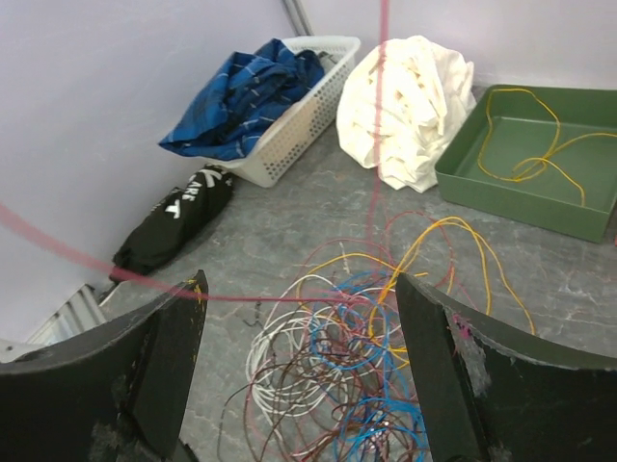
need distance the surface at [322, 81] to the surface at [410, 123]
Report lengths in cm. Estimated: 18.5 cm.
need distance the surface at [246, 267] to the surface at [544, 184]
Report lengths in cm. Estimated: 43.7 cm.
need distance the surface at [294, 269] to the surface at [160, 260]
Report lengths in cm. Estimated: 26.9 cm.
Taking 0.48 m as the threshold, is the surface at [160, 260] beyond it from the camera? Yes.
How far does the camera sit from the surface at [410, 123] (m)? The camera is 0.548 m from the surface at [410, 123].
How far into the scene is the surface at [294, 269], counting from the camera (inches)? 22.2 in from the camera.
